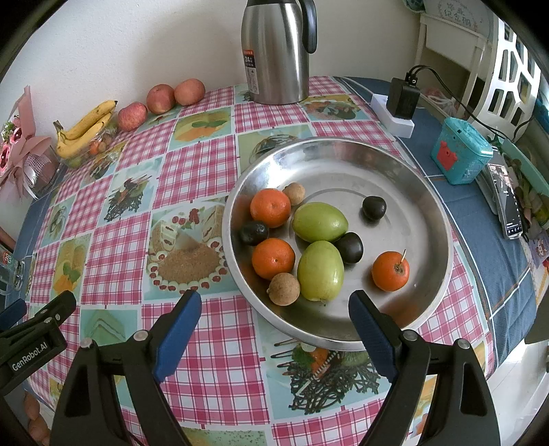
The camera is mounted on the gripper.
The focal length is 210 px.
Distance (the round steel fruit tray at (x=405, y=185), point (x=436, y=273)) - 111 mm
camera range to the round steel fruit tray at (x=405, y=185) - 211 mm
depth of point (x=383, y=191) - 227 mm
